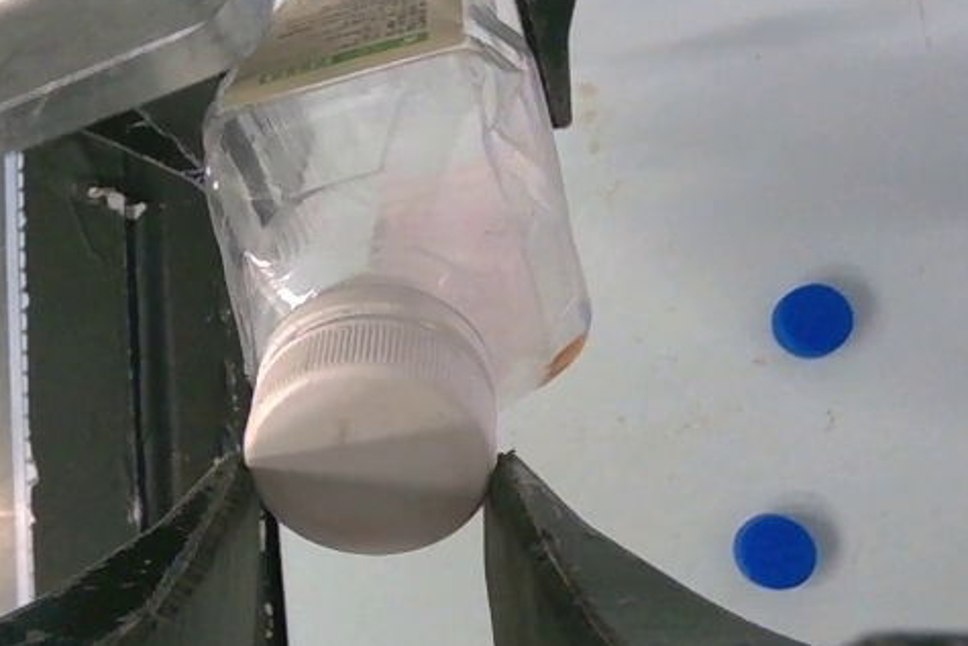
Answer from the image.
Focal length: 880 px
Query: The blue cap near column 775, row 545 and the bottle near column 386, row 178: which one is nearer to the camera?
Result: the bottle
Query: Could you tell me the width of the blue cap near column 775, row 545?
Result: 3 cm
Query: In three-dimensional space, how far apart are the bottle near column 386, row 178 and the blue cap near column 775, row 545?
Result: 27 cm
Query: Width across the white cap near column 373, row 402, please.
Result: 4 cm
